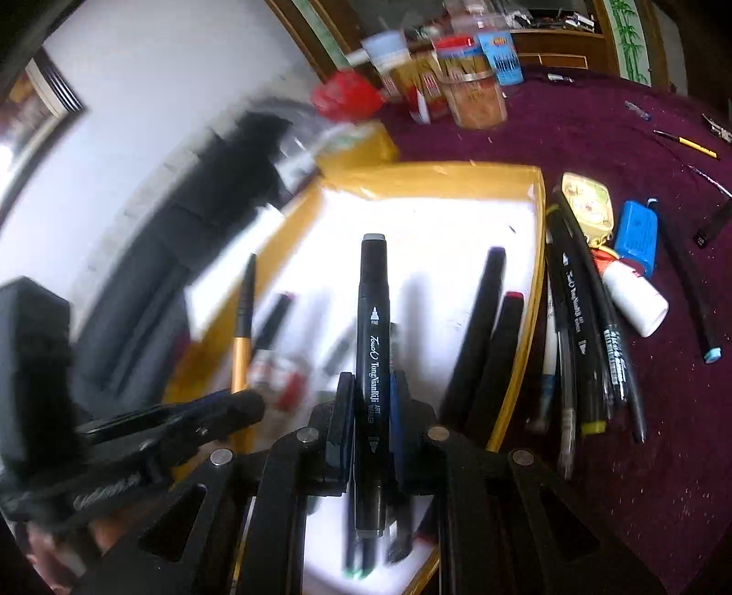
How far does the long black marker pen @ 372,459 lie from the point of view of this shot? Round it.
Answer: About 10 centimetres.
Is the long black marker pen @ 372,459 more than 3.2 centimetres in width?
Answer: No.
